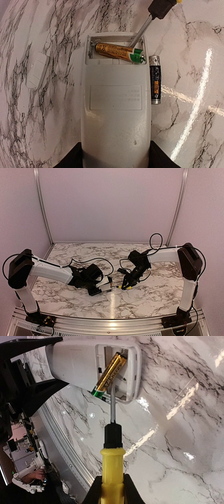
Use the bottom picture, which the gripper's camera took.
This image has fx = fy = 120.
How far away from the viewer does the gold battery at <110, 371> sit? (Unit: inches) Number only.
3.5
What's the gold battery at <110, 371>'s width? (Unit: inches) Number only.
0.4
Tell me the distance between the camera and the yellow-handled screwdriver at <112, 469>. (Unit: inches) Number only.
3.0
